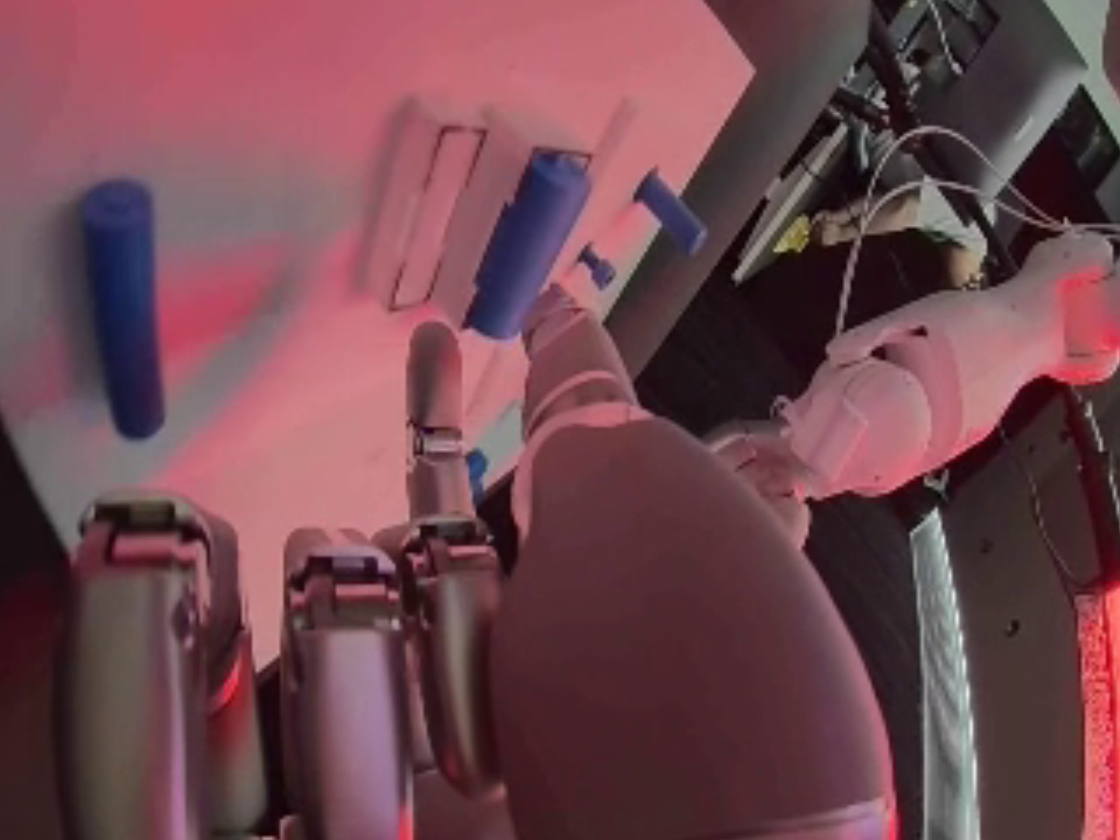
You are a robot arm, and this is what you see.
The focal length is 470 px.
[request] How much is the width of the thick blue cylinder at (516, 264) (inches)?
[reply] 0.9 in
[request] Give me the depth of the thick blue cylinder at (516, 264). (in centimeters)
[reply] 15.4 cm
